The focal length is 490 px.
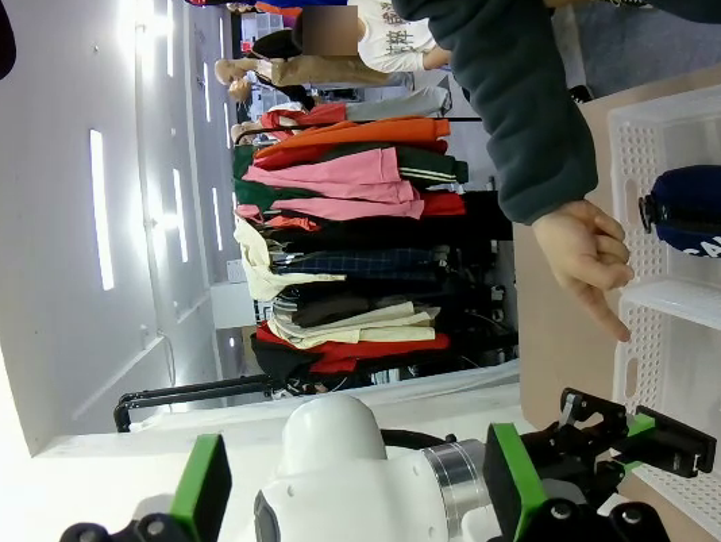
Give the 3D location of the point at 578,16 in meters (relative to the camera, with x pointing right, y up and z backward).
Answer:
(0.942, 1.106, -1.779)

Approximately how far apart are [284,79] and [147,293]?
6.936 feet

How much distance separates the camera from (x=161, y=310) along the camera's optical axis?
13.369ft

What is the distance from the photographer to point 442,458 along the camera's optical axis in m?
0.330

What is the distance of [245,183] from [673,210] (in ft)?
5.673

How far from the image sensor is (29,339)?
6.271 feet

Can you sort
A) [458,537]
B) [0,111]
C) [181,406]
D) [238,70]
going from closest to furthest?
1. [458,537]
2. [0,111]
3. [181,406]
4. [238,70]

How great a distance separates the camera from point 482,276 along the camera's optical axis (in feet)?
10.725

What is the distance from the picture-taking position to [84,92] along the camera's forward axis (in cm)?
278.2

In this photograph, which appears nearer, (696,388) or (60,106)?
(696,388)

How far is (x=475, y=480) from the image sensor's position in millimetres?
312

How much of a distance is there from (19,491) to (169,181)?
12.181ft

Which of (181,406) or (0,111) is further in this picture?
(181,406)

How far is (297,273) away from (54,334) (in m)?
1.412

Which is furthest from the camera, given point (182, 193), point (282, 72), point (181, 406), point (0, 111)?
point (182, 193)

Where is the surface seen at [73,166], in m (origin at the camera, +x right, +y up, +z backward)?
(-1.745, 0.657, -2.596)

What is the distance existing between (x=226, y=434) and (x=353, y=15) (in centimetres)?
198.1

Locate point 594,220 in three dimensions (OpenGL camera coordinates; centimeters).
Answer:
(20.5, 4.5, -39.5)

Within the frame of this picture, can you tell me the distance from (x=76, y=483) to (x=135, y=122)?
10.438 ft

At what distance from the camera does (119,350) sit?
2.999m

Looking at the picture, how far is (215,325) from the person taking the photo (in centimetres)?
591.2

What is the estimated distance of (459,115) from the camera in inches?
139.10

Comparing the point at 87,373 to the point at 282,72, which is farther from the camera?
the point at 282,72
